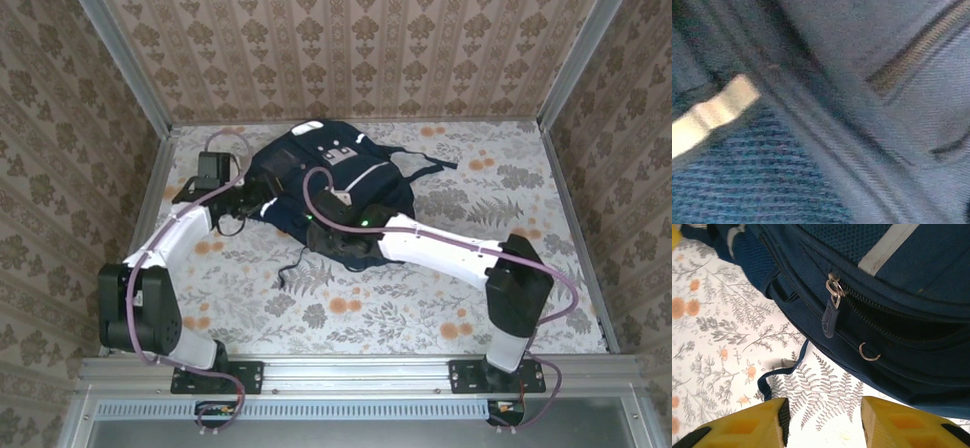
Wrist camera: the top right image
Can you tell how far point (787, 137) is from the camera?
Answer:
approx. 16.2 centimetres
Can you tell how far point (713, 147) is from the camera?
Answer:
approx. 15.1 centimetres
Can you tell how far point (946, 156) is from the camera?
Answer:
approx. 14.8 centimetres
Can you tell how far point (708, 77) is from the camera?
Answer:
approx. 14.8 centimetres
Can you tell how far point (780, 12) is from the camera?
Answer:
approx. 12.9 centimetres
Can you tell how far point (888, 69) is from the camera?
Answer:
approx. 13.9 centimetres
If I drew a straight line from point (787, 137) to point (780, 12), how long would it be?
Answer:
approx. 5.1 centimetres
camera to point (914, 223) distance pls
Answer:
approx. 15.3 centimetres
